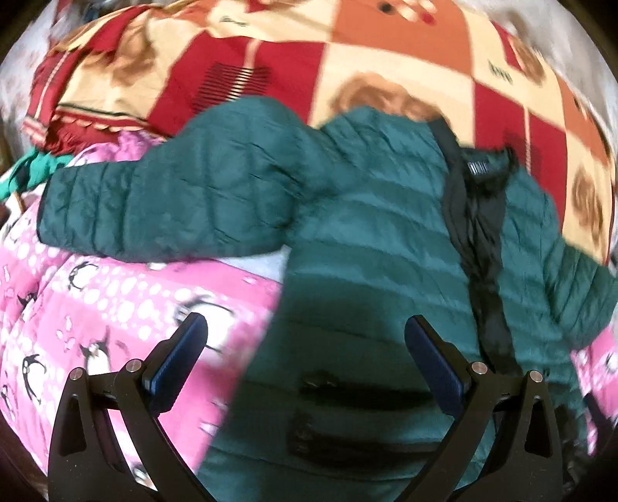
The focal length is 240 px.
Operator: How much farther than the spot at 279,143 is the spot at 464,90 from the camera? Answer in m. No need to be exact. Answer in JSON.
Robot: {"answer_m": 0.05}
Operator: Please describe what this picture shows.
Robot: A padded jacket is spread out over patterned bedding, with dark gripper fingers visible in the foreground.
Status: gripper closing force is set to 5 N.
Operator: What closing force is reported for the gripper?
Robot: 5 N
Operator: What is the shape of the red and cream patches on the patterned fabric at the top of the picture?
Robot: Roughly rectangular
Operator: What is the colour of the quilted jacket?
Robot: The quilted jacket is dark teal green.
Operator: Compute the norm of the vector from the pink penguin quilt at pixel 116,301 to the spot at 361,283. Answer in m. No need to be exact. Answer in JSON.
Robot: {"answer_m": 0.24}
